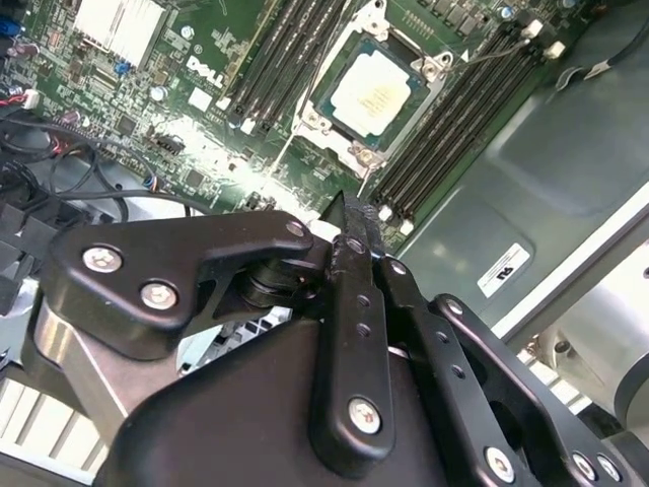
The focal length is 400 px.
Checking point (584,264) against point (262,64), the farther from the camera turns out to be point (262,64).
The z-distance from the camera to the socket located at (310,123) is 0.280 m.
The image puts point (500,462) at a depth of 0.068 m.
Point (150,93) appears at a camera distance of 0.278 m.
